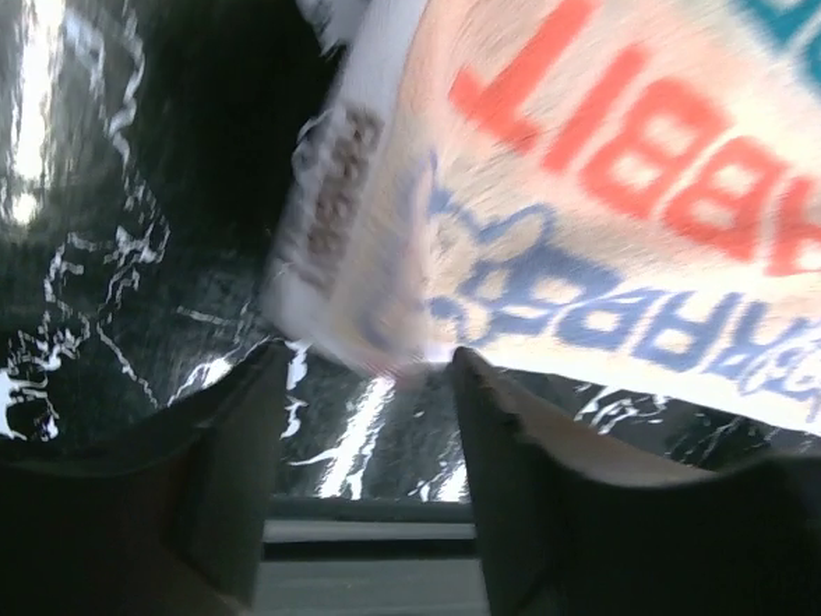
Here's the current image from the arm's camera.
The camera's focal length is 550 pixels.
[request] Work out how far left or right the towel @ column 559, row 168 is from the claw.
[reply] right 5.4 cm
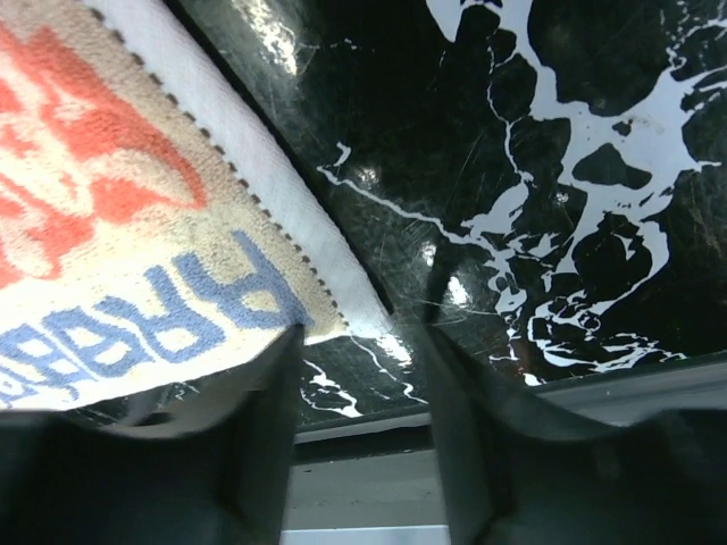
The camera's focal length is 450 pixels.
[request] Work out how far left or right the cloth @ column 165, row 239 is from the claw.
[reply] left 5.6 cm
